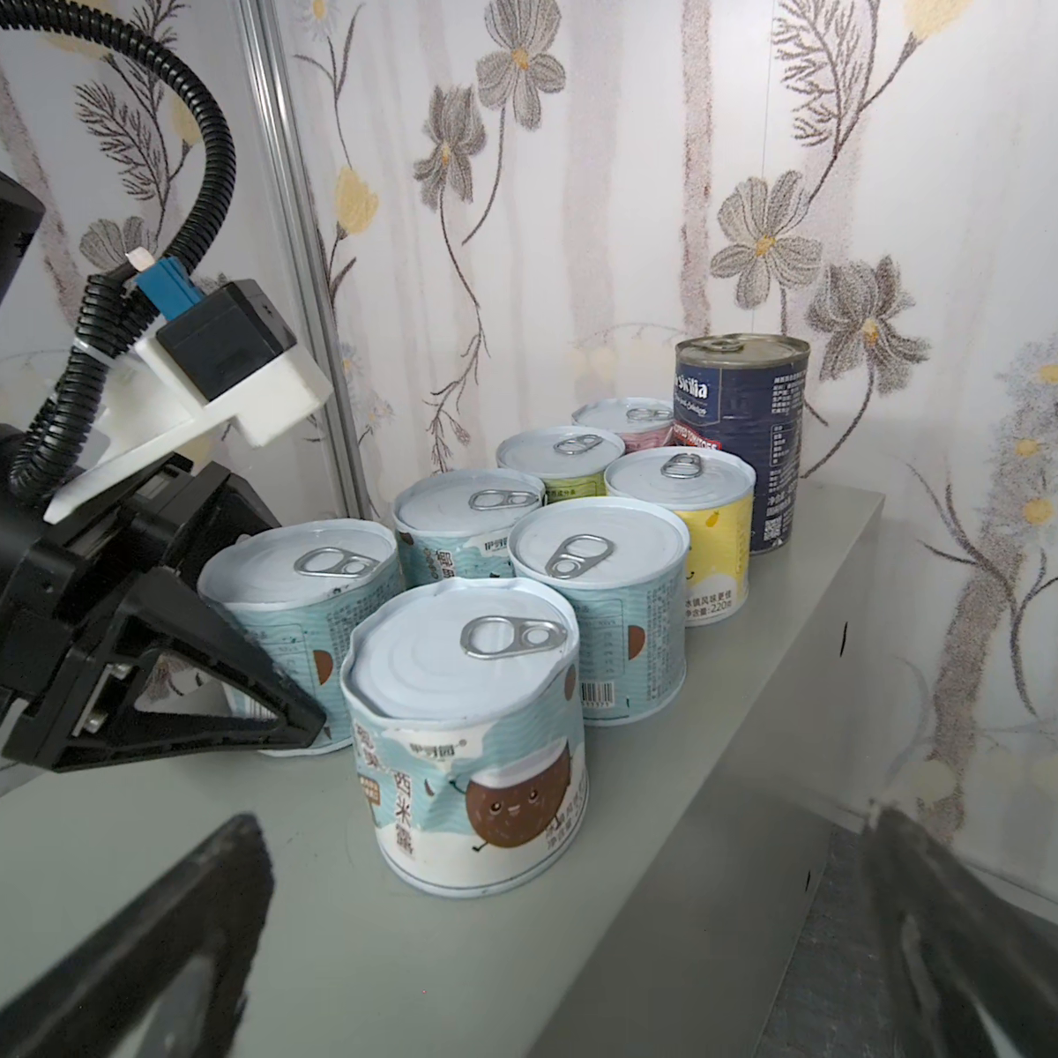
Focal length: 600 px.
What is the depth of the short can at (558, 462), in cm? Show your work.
Real size ≈ 6.2 cm
Endpoints: (512, 469), (620, 455)
Size in the image = √((620 − 512)² + (469 − 455)²) = 109 px
Depth = focal length × real size ÷ size in the image = 600 × 6.2 ÷ 109 = 34.1 cm
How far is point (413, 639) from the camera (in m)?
0.195
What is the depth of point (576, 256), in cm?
61.4
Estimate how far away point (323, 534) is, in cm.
26.4
